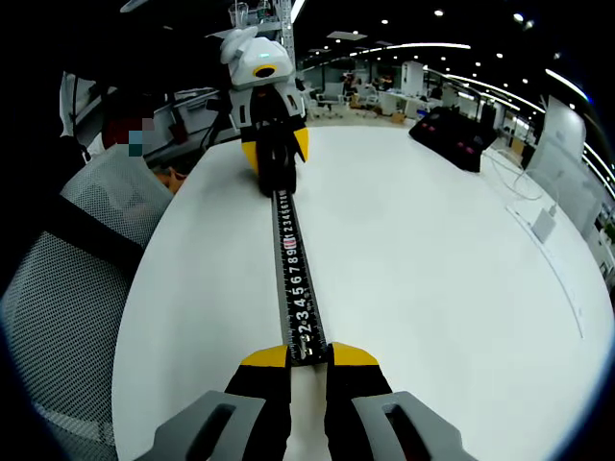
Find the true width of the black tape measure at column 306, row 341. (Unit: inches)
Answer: 1.0
